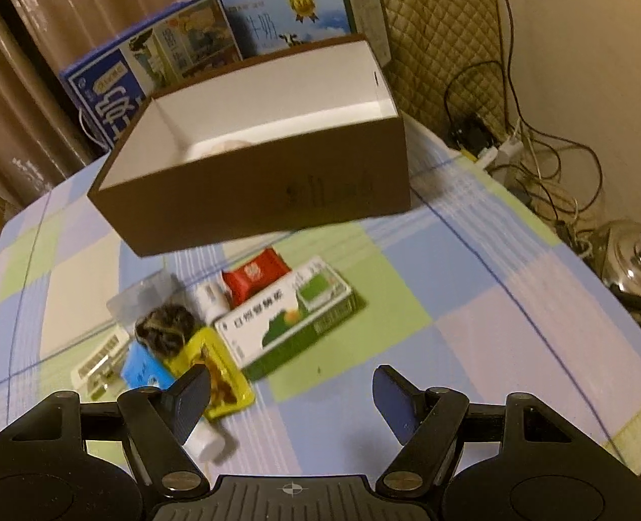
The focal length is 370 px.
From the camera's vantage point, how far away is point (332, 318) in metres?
0.321

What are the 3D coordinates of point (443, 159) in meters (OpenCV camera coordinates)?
(0.153, -0.125, 0.440)

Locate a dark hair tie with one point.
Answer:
(167,329)

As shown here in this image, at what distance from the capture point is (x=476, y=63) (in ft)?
2.538

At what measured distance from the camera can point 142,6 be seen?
1.154 metres

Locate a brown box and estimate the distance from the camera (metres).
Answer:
(263, 195), 0.376 metres

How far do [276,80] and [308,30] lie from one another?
10.9 cm

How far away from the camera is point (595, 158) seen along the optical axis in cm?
65.8

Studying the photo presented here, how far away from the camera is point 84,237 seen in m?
0.522

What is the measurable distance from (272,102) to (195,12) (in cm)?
20.5

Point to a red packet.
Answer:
(255, 276)

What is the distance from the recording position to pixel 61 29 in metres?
1.027

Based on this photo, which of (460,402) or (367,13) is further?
(367,13)

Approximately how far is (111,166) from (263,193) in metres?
0.210

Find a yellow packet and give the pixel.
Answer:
[217,377]

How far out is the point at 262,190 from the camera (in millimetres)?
371

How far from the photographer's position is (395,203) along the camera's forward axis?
0.389 m

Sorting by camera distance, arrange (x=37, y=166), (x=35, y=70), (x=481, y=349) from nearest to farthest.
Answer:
1. (x=481, y=349)
2. (x=35, y=70)
3. (x=37, y=166)

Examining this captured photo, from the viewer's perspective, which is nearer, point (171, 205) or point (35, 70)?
point (171, 205)

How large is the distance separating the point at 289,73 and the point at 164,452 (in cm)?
54.3

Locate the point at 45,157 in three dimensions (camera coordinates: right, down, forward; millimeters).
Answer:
(-1234, -495, 1342)
